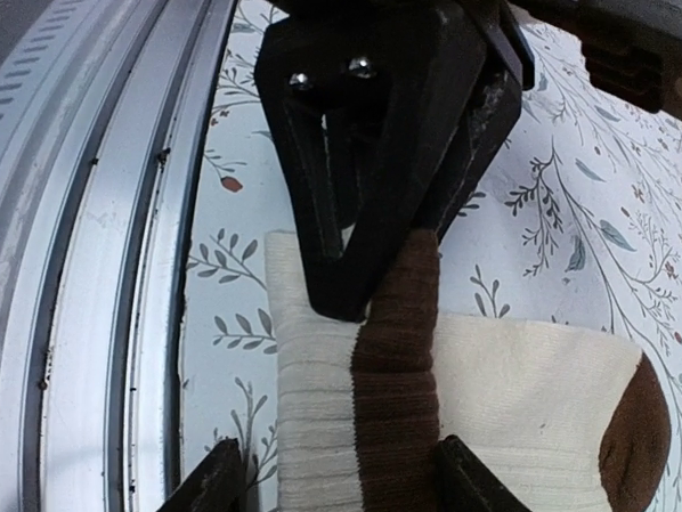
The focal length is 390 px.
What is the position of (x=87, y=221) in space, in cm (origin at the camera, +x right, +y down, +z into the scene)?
(-8.9, -1.2, 11.7)

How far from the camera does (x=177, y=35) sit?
0.173 metres

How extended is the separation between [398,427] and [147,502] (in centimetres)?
7.3

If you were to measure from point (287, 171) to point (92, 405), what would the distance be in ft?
0.292

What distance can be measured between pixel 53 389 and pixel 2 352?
2.3 cm

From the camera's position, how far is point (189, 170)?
0.136 metres

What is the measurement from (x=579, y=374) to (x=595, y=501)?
4.9cm

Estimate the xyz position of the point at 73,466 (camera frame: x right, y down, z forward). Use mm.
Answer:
(-76, 61, 82)

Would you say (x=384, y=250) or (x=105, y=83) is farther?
(x=105, y=83)

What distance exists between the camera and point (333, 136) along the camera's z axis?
11.2 cm

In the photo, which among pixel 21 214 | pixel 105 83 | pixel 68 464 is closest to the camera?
pixel 68 464

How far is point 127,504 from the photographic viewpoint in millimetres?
82

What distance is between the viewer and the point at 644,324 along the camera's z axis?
6.22 inches

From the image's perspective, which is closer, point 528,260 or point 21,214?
point 21,214

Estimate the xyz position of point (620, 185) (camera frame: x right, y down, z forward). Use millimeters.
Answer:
(184, -46, 208)

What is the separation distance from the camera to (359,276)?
9.3 centimetres

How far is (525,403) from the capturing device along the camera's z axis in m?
0.110

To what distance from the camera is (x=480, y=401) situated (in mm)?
109

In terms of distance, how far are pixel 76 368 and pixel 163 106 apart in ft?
0.367

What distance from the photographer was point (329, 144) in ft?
0.366

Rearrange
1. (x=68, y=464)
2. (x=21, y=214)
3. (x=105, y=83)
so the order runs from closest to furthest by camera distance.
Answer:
(x=68, y=464)
(x=21, y=214)
(x=105, y=83)

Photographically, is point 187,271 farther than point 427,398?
Yes

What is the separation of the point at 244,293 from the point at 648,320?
0.198 meters
